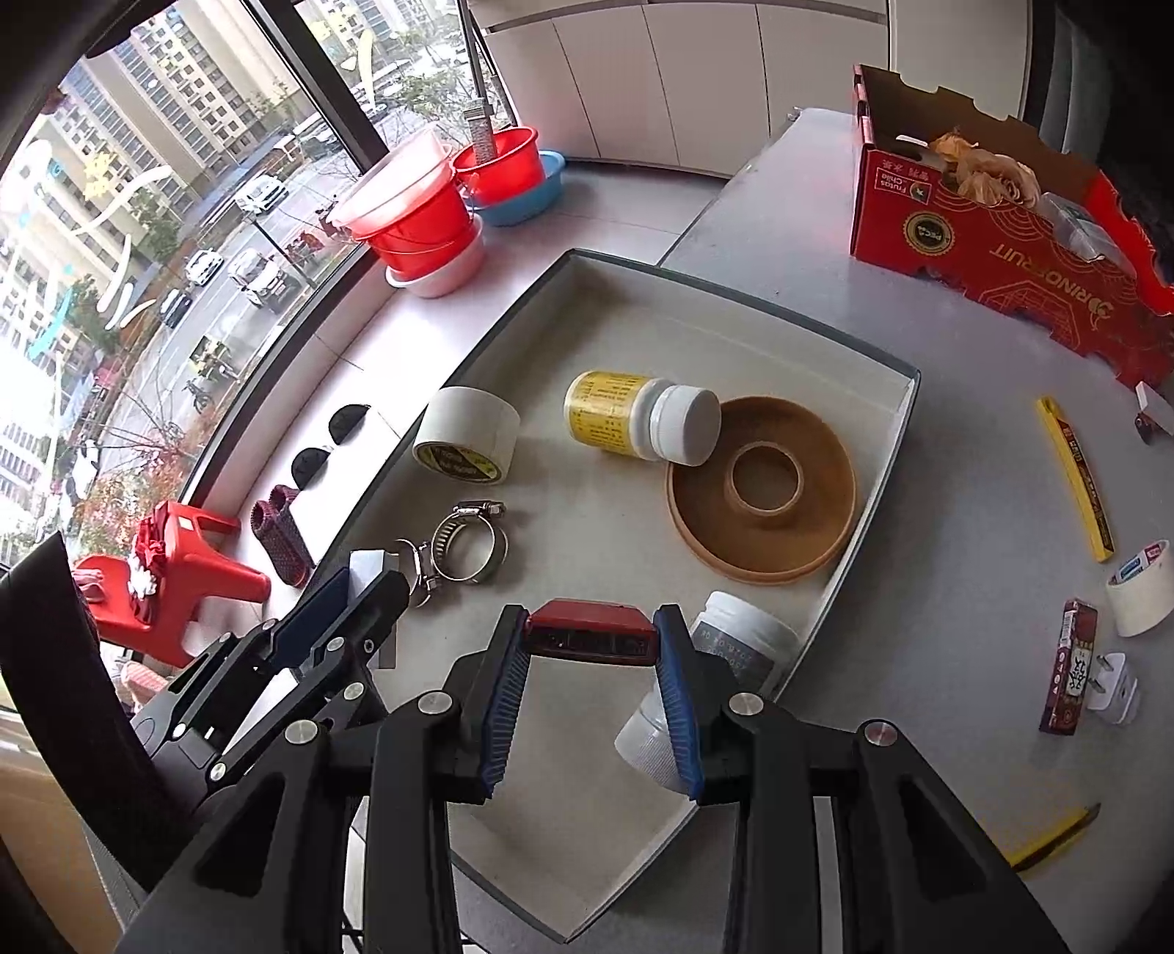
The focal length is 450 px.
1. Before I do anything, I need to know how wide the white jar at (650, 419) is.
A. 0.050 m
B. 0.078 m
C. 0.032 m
C
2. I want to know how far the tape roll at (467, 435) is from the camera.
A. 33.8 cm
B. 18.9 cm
B
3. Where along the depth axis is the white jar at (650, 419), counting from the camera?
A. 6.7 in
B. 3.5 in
A
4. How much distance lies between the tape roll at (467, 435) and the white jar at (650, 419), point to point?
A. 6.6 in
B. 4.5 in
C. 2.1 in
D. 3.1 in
D
